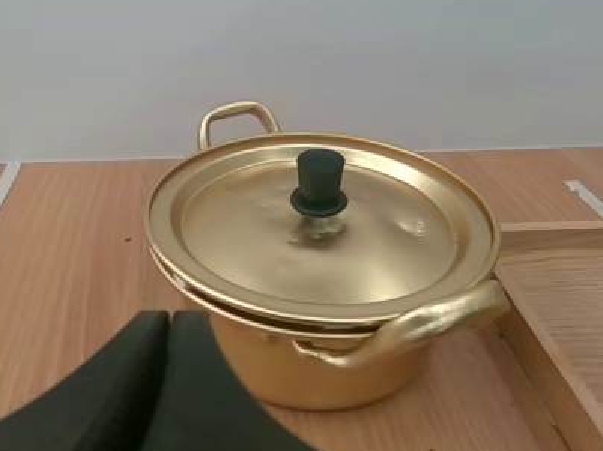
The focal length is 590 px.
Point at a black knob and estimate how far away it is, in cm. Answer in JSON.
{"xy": [316, 179], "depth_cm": 27.1}
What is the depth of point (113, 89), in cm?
46.3
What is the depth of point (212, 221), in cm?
28.5
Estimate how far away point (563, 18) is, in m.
0.452
